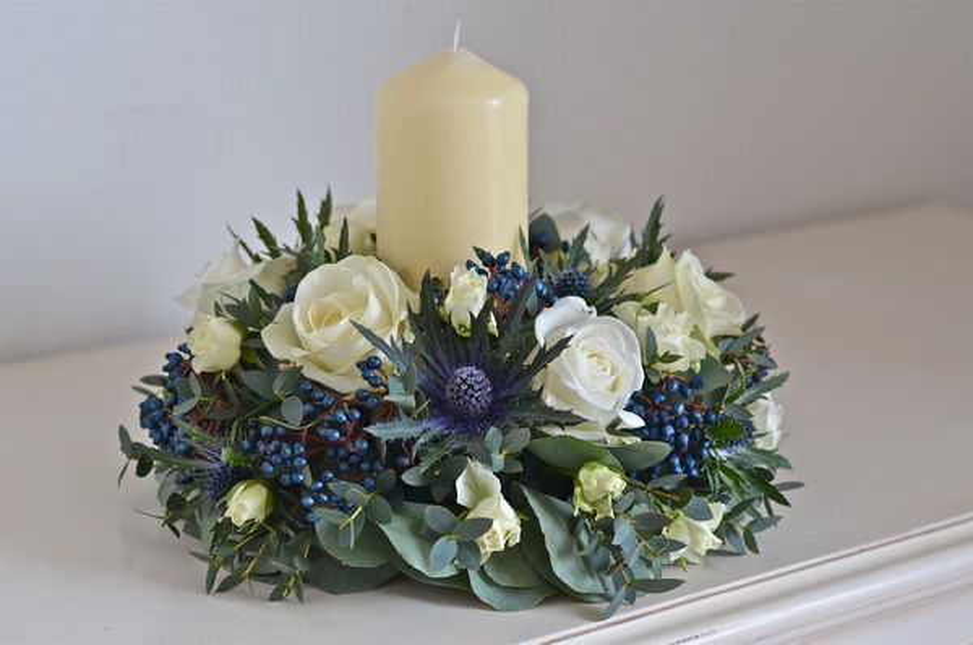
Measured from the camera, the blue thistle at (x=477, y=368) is 97.4 cm away.
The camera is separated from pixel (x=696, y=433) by 99.8 cm.
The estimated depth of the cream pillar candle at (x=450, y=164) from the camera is 102.5 cm.
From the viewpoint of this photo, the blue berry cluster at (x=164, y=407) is 102.9 cm away.
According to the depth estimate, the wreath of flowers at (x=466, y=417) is 96.8 cm from the camera.
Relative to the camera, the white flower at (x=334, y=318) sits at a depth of 98.9 cm.
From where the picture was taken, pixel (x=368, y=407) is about 97.0 cm away.
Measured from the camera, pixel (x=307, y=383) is 97.2 cm away.
